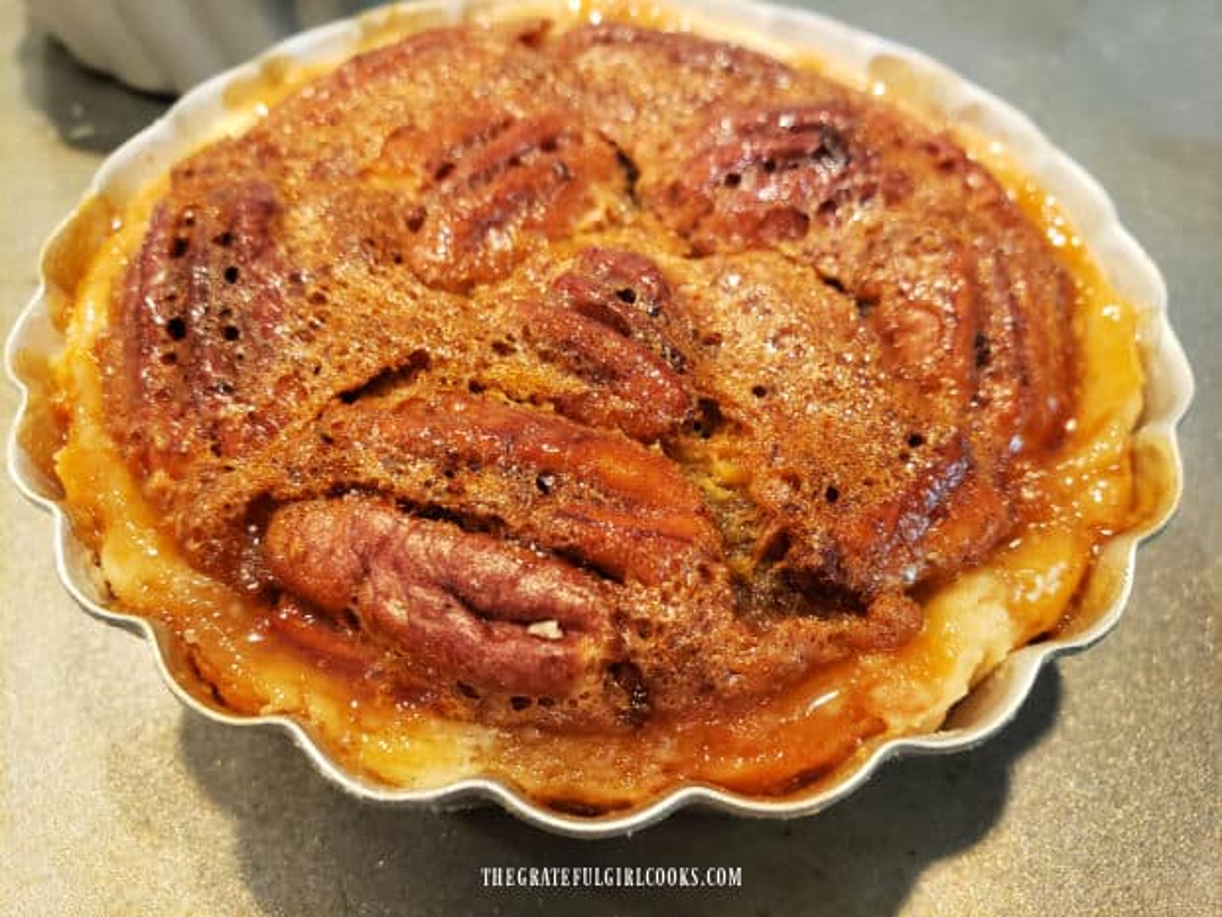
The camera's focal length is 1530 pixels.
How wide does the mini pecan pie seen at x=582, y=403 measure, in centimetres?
The span of the mini pecan pie seen at x=582, y=403 from edge to edge is 8.2 cm.
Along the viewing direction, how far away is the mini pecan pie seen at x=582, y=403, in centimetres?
From where the picture was taken, the mini pecan pie seen at x=582, y=403 is about 12.5 cm away.
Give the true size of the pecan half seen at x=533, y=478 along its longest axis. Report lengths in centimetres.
The estimated length of the pecan half seen at x=533, y=478 is 3.1 cm.
